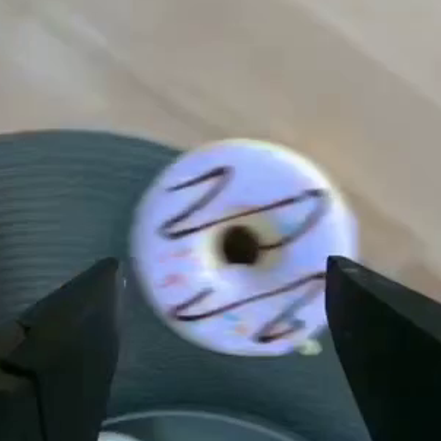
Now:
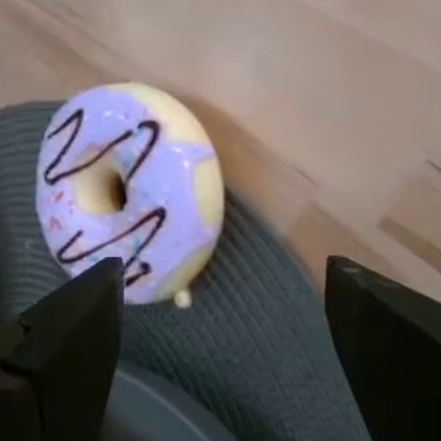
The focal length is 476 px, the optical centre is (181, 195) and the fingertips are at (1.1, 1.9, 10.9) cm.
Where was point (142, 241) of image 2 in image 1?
[296, 300]
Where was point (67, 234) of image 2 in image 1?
[190, 291]
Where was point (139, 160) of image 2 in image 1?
[305, 225]
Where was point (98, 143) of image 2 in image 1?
[249, 204]
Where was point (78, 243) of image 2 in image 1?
[206, 300]
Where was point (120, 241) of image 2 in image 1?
[266, 300]
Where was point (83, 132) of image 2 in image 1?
[230, 190]
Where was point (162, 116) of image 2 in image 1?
[322, 184]
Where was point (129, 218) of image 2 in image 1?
[284, 279]
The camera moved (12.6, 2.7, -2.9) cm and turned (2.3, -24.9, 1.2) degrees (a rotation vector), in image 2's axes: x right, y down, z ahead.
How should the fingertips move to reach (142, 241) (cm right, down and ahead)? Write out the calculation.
In image 1: (296, 300)
Lens distortion: small
Without the rotation = (296, 300) rotated by (-2.3, 24.9, -1.2) degrees = (566, 343)
Shift in x = 566 − 142 = 424 px
Pixels from centre = 566 − 181 = 385 px
Depth = (focal length × move right − pixels from centre × move ahead) / shift = (476 × 12.6 − 385 × (-2.9)) / 424 = (5997.6 − (-1116.5)) / 424 = 7114.1 / 424 = 16.8 cm
Right of the camera = (x − centre x) × depth / focal length = (142 − 181) × 16.8 / 476 = -1.4 cm
Down from the camera = (y − centre y) × depth / focal length = (241 − 195) × 16.8 / 476 = 1.6 cm
From the fingertips = (right, down, depth) − fingertips = (-1.4, 1.6, 16.8) − (1.1, 1.9, 10.9) = (-2.5, -0.3, 5.9) cm
Would the fingertips close on that exact spot? no
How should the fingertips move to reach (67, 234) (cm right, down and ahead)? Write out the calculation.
In image 1: (190, 291)
Lens distortion: small
Without the rotation = (190, 291) rotated by (-2.3, 24.9, -1.2) degrees = (417, 321)
Shift in x = 417 − 67 = 350 px
Pixels from centre = 417 − 181 = 236 px
Depth = (focal length × move right − pixels from centre × move ahead) / shift = (476 × 12.6 − 236 × (-2.9)) / 350 = (5997.6 − (-684.4)) / 350 = 6682 / 350 = 19.1 cm
Right of the camera = (x − centre x) × depth / focal length = (67 − 181) × 19.1 / 476 = -4.6 cm
Down from the camera = (y − centre y) × depth / focal length = (234 − 195) × 19.1 / 476 = 1.6 cm
From the fingertips = (right, down, depth) − fingertips = (-4.6, 1.6, 19.1) − (1.1, 1.9, 10.9) = (-5.7, -0.3, 8.2) cm
Would the fingertips close on that exact spot? no
